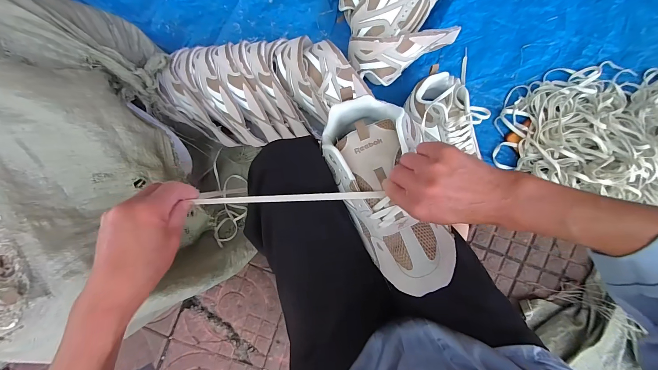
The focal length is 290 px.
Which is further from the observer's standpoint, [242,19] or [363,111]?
[242,19]

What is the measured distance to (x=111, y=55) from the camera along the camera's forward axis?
1.764ft

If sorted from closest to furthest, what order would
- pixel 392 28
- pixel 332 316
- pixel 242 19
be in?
pixel 332 316 → pixel 392 28 → pixel 242 19

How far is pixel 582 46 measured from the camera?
632mm

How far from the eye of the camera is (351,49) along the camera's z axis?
24.11 inches

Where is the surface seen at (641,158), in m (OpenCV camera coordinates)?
(0.594, -0.050, 0.547)

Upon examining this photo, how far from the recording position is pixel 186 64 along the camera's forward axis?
610mm

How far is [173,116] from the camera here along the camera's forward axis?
66.5 centimetres

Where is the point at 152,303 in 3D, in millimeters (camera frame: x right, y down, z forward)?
(-314, 211, 514)

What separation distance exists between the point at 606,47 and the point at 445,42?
0.354 meters

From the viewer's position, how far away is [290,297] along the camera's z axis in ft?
1.200

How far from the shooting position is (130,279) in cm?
22.8

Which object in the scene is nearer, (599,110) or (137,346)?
(599,110)

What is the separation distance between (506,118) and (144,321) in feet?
2.853

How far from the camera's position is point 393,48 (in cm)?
55.9

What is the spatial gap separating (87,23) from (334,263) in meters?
0.674

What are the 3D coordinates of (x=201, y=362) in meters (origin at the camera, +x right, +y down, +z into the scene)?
(-0.336, 0.468, 0.759)

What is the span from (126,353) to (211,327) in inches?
8.43

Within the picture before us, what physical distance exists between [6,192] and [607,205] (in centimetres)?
73.9

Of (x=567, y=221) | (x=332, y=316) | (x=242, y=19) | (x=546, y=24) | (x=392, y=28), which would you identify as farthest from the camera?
(x=242, y=19)

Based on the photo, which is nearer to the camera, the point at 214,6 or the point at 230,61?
the point at 230,61

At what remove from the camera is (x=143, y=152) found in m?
0.518
